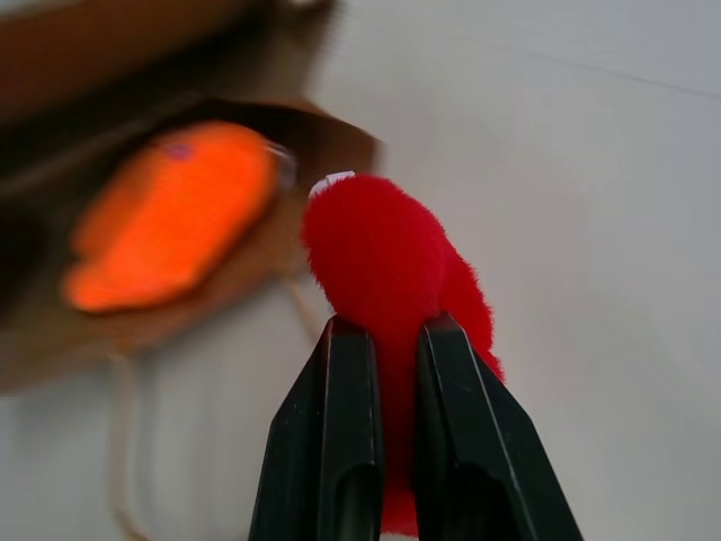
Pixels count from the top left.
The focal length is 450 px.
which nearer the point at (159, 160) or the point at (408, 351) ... point at (408, 351)
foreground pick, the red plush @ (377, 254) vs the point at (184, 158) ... red plush @ (377, 254)
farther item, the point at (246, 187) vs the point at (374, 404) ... point at (246, 187)
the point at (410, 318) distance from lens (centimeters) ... 7.7
